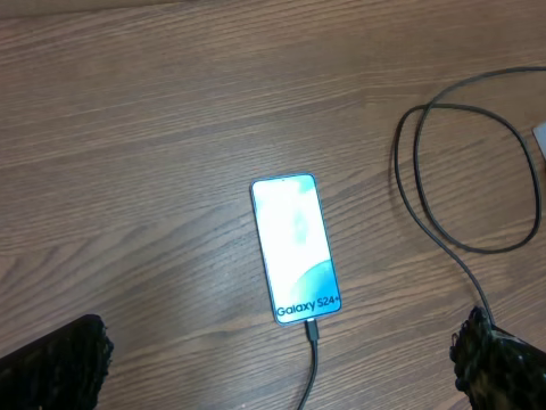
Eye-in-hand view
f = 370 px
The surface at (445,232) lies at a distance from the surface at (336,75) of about 9.5 inches.
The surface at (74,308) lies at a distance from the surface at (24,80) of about 9.6 inches.
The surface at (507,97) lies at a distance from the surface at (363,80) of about 8.9 inches.
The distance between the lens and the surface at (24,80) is 15.6 inches.
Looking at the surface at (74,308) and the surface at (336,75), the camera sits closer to the surface at (74,308).
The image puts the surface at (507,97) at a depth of 20.4 inches.
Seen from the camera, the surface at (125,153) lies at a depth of 15.8 inches.
